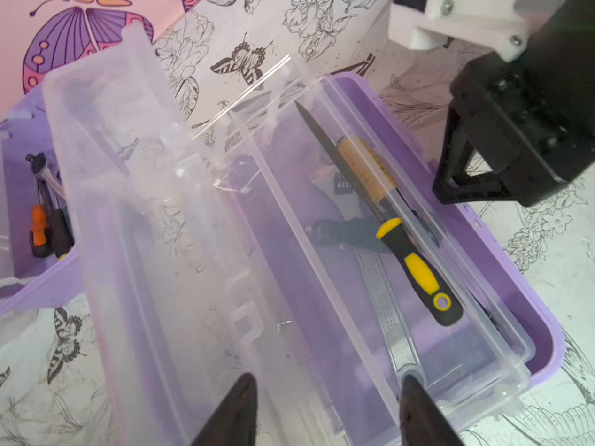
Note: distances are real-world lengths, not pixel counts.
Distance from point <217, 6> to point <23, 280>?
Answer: 41.7 cm
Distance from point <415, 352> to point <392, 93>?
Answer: 25.1 cm
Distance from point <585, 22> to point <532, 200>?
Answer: 7.1 cm
